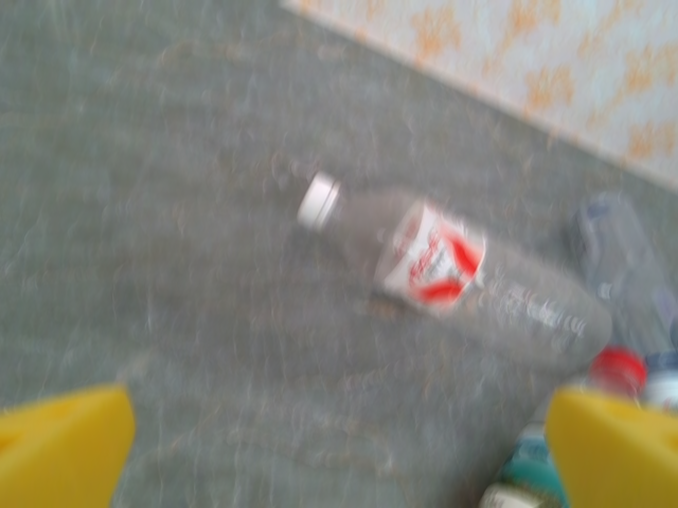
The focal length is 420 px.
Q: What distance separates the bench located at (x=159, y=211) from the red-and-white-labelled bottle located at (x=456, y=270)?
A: 198 mm
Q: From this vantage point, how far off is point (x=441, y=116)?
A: 433 mm
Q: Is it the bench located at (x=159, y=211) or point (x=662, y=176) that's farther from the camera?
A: point (x=662, y=176)
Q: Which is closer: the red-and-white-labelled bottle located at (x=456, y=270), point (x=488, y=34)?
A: the red-and-white-labelled bottle located at (x=456, y=270)
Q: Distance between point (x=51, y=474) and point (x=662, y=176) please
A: 653 mm
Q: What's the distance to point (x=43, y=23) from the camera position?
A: 326 mm
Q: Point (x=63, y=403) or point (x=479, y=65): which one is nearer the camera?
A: point (x=63, y=403)
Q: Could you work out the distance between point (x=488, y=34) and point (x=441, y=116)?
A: 102 mm
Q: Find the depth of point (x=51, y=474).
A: 69 mm
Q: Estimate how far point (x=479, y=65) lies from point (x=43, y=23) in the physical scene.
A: 414 mm
